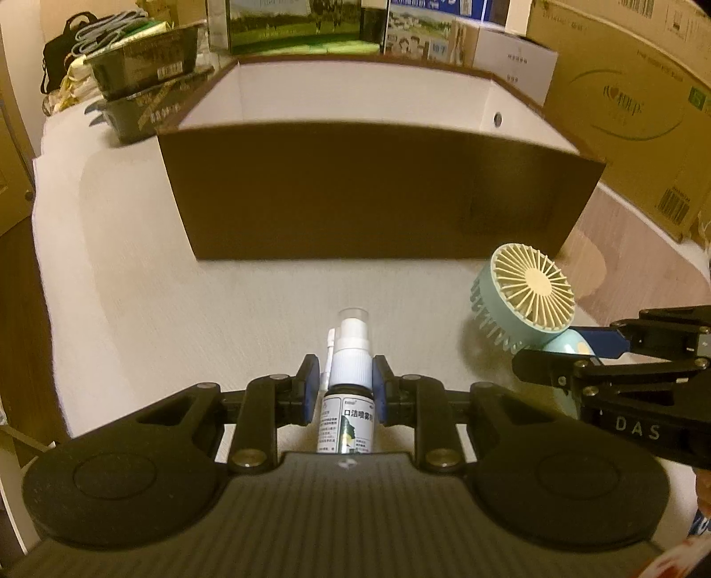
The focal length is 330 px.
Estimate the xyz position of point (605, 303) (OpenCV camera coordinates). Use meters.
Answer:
(0.259, 0.021, 0.258)

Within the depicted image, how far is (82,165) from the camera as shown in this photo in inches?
15.01

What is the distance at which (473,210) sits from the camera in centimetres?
23.7

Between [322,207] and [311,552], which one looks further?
[322,207]

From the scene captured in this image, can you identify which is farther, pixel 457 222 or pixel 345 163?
pixel 457 222

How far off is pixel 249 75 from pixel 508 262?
373 mm

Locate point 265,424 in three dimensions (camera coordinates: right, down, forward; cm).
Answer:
(-2.0, 3.5, 7.6)

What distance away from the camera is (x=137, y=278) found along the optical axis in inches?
9.75

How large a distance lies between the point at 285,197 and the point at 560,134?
270 millimetres

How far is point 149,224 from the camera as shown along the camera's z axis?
0.29m

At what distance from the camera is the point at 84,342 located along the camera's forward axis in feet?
0.67

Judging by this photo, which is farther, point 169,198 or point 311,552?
point 169,198

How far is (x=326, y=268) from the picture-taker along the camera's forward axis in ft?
0.87

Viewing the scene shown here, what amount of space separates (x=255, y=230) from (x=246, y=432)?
19.0cm

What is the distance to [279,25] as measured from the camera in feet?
1.41

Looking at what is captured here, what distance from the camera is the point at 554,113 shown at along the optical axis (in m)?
0.44

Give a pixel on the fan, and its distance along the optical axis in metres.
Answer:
(525, 298), 0.163 metres

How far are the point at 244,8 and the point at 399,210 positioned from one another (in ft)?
1.49

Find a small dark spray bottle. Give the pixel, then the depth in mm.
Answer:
(349, 400), 125 mm

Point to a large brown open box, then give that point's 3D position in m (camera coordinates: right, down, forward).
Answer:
(378, 190), at (0.021, -0.062, 0.219)
